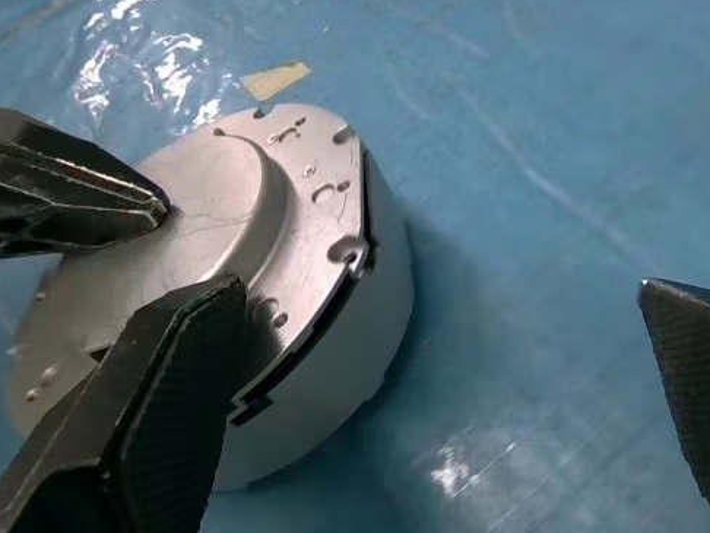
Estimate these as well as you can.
**What is the direct line distance between pixel [50, 18] and pixel [424, 67] (cm)? Number only.**
33.5

**What is the direct line distance between pixel [247, 491] and pixel [628, 75] (cm)? Number only.**
16.5

**What is the direct line distance between pixel [370, 453] and pixel [389, 349] (cm)? Number only.**
2.4

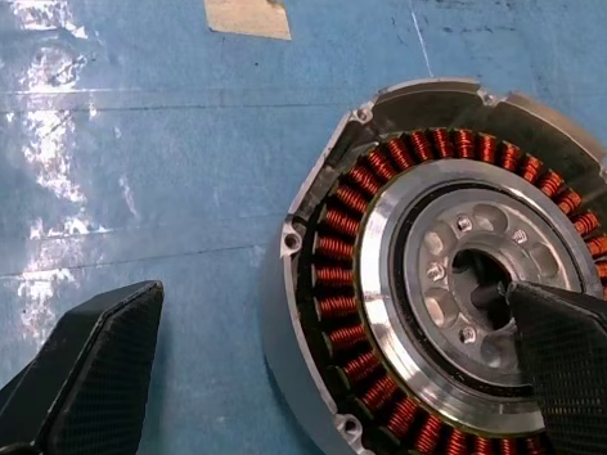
**What is the direct line distance between pixel [26, 140] and pixel [351, 210] (cm)? Number only.**
7.9

**What is the direct line distance between pixel [131, 428] and pixel [32, 216] (cm)? Number only.**
6.0

**What is the direct line distance between pixel [390, 382] and pixel [68, 440] (cm)? Number only.**
5.6

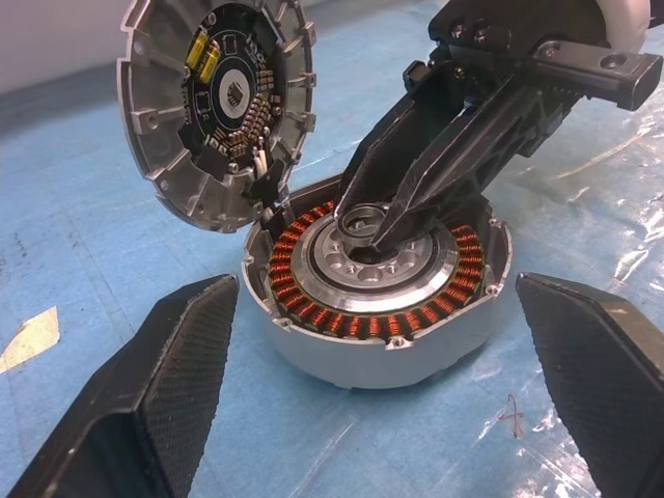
**What is the direct line distance between pixel [283, 181] and pixel [505, 142] (cm)? Number only.**
8.2

**What is the direct line distance between pixel [556, 196] and pixel [283, 56] (cm)? Number only.**
16.2

**What is the direct line distance between pixel [495, 257] and pixel [512, 355] (cm)? Number only.**
3.7

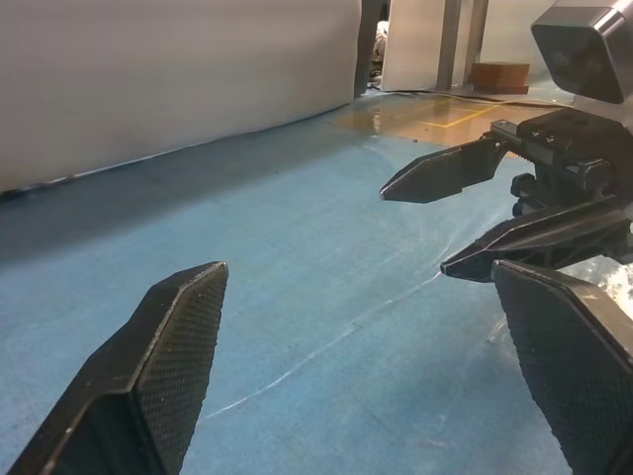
**What is the direct line distance between pixel [449, 269] and pixel [202, 254] (cm)? Number only.**
22.9

**What is the direct line distance between pixel [259, 249] and pixel [530, 328] (cm)? Number only.**
27.2

**What is the direct line distance between pixel [533, 235] and pixel [567, 149] (cm)? Number only.**
4.8

